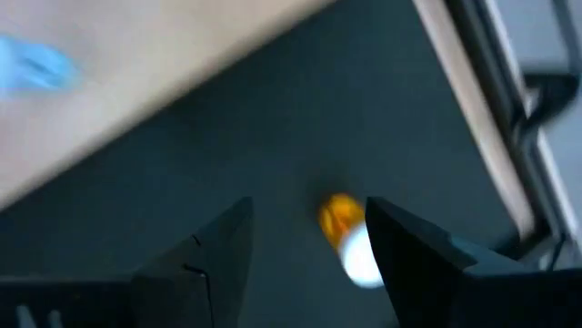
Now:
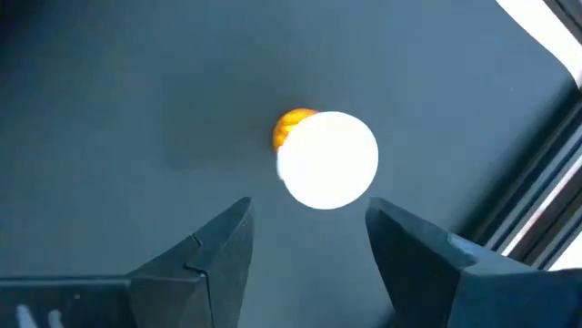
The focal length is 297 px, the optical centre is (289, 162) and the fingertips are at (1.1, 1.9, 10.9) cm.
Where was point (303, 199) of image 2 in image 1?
[357, 281]
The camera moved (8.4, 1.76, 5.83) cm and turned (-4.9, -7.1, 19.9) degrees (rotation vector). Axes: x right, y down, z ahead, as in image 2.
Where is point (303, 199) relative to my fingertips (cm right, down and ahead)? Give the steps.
Same point in image 1: (357, 281)
Lens distortion: small
Corrected for the turn = (357, 281) rotated by (4.9, 7.1, -19.9) degrees = (427, 221)
Shift in x = 427 - 303 = 124 px
Pixels from centre = 427 - 289 = 138 px
Depth = (focal length × move right - pixels from centre × move ahead) / shift = (297 × 8.4 - 138 × 5.83) / 124 = (2494.8 - 804.54) / 124 = 1690.26 / 124 = 13.6 cm
Right of the camera = (x - centre x) × depth / focal length = (303 - 289) × 13.6 / 297 = 0.6 cm
Down from the camera = (y - centre y) × depth / focal length = (199 - 162) × 13.6 / 297 = 1.7 cm
From the fingertips = (right, down, depth) - fingertips = (0.6, 1.7, 13.6) - (1.1, 1.9, 10.9) = (-0.5, -0.2, 2.7) cm
Between the fingers? no
